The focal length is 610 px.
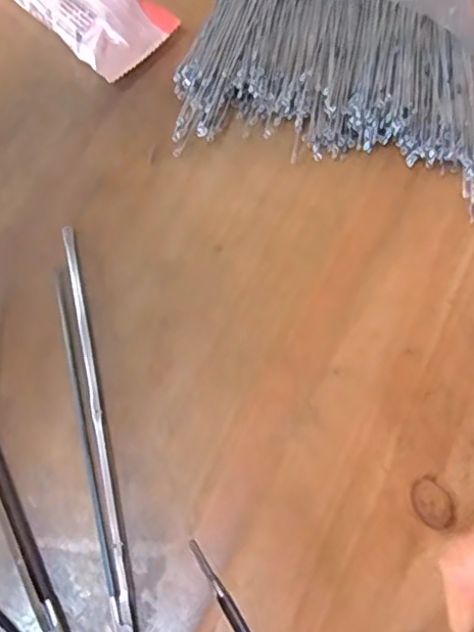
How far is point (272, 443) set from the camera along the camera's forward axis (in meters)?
0.26

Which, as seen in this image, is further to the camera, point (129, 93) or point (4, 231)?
point (129, 93)

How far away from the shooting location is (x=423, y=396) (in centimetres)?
27.0

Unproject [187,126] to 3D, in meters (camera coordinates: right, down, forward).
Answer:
(-0.024, -0.093, 0.297)

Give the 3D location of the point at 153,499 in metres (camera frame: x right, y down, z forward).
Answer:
(-0.034, 0.076, 0.255)

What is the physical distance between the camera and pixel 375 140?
0.989 feet

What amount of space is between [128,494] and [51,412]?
49mm

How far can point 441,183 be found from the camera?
0.30 metres

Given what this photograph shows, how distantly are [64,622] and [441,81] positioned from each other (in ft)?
0.97

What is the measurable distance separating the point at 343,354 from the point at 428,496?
68mm

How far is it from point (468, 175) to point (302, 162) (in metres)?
0.08

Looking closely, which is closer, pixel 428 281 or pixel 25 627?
pixel 25 627

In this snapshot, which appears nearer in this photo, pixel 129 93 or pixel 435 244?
pixel 435 244

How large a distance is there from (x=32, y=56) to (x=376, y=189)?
0.20 metres

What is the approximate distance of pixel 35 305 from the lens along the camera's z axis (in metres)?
0.28

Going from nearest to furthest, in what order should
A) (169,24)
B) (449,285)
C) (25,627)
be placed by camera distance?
(25,627)
(449,285)
(169,24)

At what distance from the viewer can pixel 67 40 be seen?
1.043 feet

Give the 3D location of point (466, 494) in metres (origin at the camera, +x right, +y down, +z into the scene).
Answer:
(0.094, 0.073, 0.256)

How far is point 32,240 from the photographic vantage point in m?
0.29

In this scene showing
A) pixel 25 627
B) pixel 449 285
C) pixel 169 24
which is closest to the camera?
pixel 25 627

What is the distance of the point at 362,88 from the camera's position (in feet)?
0.99

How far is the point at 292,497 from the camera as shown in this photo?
0.833 ft
